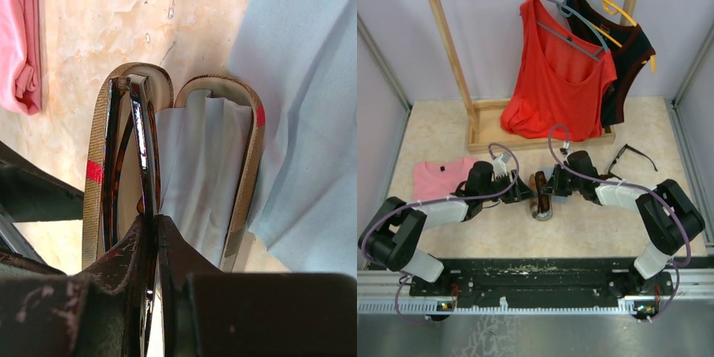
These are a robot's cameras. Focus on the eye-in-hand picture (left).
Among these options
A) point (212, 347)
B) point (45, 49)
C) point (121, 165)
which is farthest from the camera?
point (45, 49)

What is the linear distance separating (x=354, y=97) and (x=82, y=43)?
216 millimetres

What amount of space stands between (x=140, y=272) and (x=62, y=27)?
0.878ft

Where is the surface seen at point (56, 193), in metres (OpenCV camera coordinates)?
(-0.074, 0.009, 0.172)

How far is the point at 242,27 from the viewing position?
0.16 m

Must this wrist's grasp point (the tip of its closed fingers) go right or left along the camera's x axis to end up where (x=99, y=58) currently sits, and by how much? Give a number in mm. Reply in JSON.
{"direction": "left", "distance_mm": 55}

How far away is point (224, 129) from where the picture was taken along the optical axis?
0.534 ft

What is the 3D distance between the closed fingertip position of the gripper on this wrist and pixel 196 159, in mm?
49

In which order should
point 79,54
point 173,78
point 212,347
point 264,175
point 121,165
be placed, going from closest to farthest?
point 212,347, point 121,165, point 264,175, point 173,78, point 79,54

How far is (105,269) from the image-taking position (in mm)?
79

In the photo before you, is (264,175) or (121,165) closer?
(121,165)

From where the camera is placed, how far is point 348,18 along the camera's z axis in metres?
0.13

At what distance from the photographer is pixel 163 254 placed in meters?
0.09

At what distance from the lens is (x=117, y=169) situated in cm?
13.4

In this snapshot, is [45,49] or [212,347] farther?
[45,49]

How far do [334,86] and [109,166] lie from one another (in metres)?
0.11

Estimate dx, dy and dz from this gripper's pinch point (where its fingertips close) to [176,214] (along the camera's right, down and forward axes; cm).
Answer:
(1.0, 0.2, 3.9)

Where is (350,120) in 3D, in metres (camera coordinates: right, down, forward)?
(0.078, -0.026, 0.136)

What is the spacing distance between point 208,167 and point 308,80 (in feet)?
0.23

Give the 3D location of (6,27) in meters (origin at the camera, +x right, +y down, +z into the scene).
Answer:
(-0.185, -0.162, 0.301)

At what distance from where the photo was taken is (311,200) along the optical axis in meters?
0.15

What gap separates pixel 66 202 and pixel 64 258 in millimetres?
197

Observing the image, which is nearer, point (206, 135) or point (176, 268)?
point (176, 268)

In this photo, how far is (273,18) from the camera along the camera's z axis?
14.8cm

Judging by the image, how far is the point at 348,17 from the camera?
0.422 feet

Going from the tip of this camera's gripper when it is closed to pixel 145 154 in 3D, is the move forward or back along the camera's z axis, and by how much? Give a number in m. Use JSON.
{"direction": "back", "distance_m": 0.022}
